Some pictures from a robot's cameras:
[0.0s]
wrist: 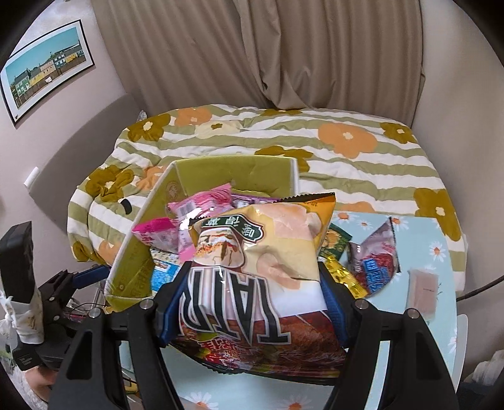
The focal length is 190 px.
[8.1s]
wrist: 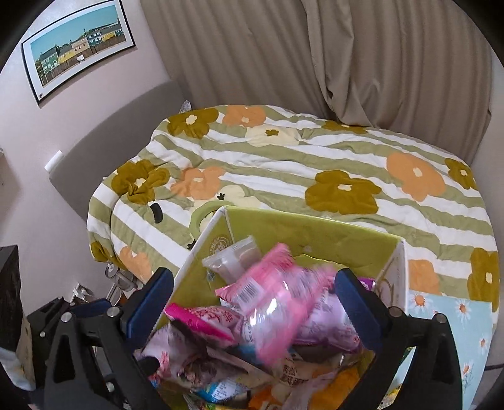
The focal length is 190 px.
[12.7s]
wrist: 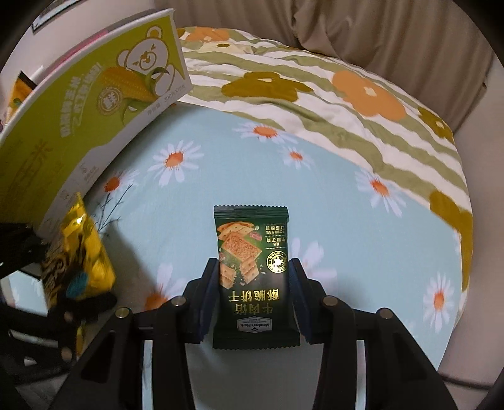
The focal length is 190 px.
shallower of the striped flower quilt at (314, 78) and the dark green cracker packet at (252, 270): dark green cracker packet
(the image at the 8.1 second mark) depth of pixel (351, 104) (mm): 789
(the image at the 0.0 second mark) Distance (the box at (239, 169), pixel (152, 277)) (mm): 243
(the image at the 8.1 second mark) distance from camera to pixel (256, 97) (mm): 1011
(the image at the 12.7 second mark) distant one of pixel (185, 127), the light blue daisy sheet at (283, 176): pixel (185, 127)
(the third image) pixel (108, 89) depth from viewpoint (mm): 106
